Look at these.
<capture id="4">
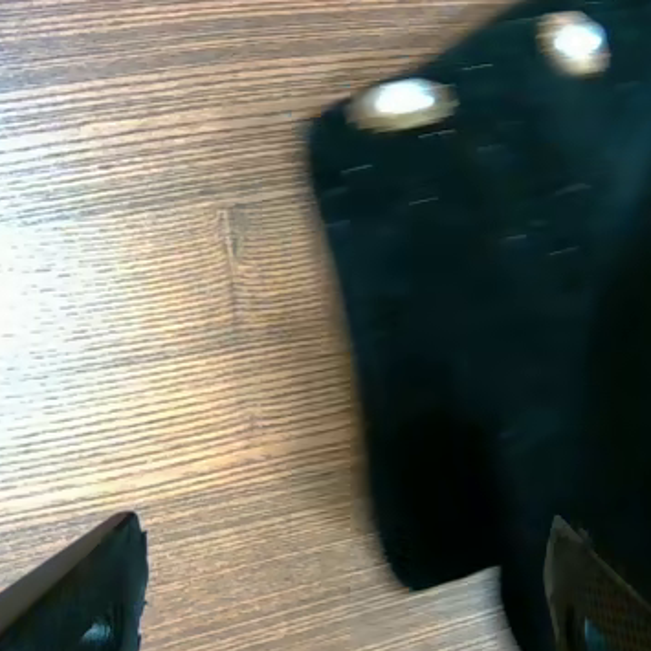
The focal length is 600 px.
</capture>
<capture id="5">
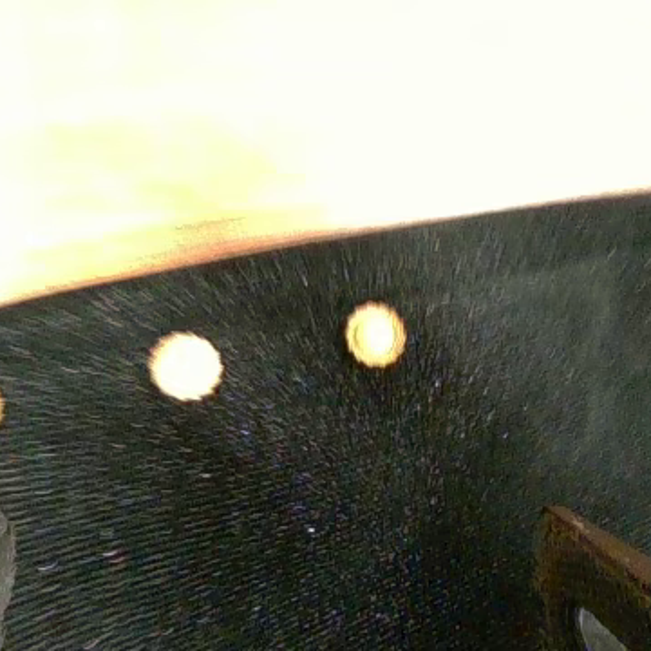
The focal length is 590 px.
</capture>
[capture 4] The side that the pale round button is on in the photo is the right.
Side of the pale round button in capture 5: left.
